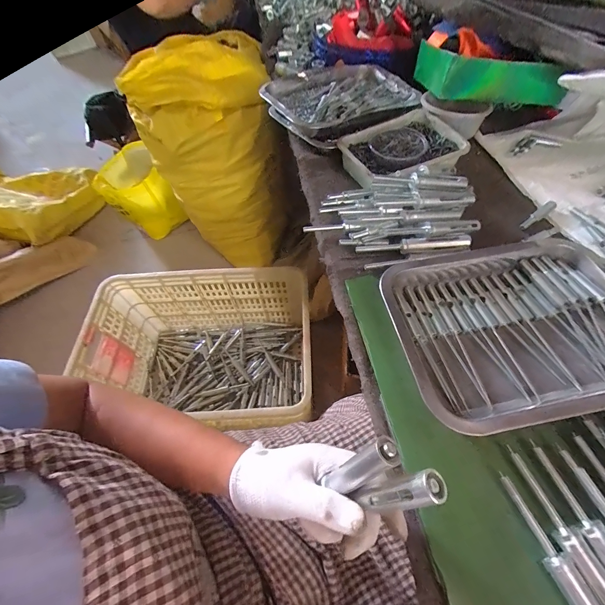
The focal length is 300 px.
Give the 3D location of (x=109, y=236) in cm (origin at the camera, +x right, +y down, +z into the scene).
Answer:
(-85.7, -29.3, 132.9)

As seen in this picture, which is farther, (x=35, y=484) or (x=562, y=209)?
(x=562, y=209)

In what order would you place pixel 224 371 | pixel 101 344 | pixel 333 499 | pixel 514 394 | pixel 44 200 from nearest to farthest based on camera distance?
pixel 333 499
pixel 514 394
pixel 101 344
pixel 224 371
pixel 44 200

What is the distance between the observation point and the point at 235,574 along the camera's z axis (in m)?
0.30

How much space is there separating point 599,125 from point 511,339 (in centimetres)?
46.8

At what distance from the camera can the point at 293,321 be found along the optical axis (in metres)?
1.00

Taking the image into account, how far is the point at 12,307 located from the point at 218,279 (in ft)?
4.53

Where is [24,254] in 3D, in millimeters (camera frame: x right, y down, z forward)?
(-1010, -174, 1088)

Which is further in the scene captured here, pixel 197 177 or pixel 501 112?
pixel 197 177

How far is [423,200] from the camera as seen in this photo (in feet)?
1.27

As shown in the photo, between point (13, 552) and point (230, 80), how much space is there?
2.659 feet

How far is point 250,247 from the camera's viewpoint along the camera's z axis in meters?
1.09

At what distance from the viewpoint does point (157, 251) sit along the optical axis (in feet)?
4.57

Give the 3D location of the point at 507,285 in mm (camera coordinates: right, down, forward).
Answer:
(242, -20, 353)

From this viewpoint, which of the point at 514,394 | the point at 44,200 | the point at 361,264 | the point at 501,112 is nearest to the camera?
the point at 514,394

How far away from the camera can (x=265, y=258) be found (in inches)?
44.01

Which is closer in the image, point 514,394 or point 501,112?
point 514,394

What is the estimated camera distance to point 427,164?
17.23 inches

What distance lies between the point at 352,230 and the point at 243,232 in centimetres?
68.5

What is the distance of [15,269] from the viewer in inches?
42.48

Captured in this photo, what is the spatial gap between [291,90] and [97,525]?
0.68 metres

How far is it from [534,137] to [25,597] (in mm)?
779

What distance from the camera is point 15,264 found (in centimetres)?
107.2
